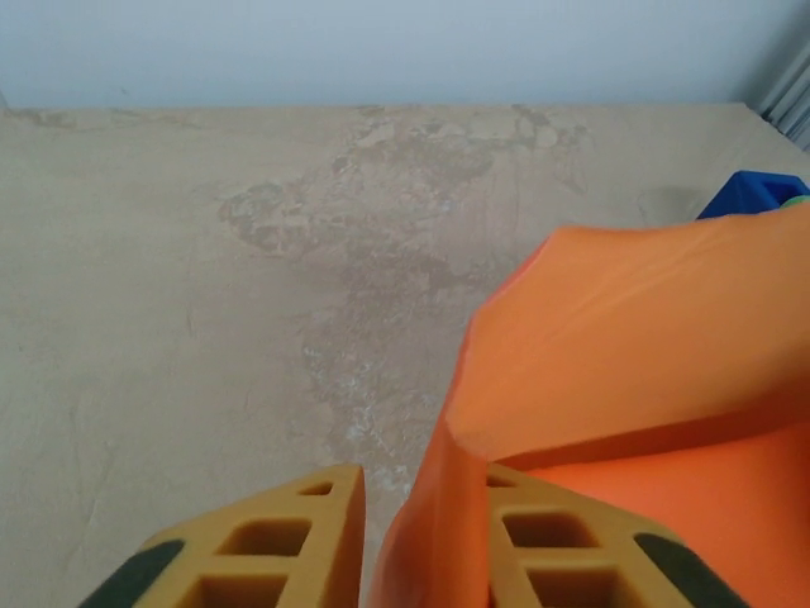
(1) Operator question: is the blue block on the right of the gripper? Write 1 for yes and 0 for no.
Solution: 1
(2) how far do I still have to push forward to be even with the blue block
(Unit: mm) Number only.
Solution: 307
